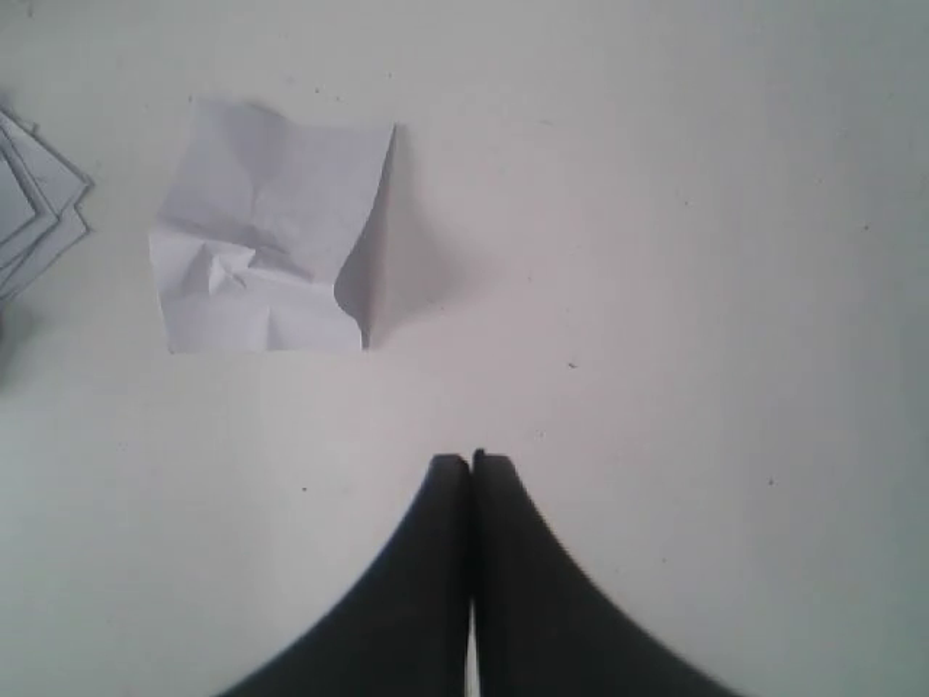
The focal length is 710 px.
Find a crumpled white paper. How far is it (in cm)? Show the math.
Location: (269, 231)
Edge pixels: (251, 350), (281, 115)
Span in the image = sqrt((281 - 251)^2 + (350 - 115)^2) = 237 px
True span ≈ 12.5 cm
Distance from the camera = focal length * true span / span in the image = 710 * 12.5 / 237 = 37.4 cm
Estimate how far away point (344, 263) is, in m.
0.335
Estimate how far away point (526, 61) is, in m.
0.367
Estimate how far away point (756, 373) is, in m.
0.324
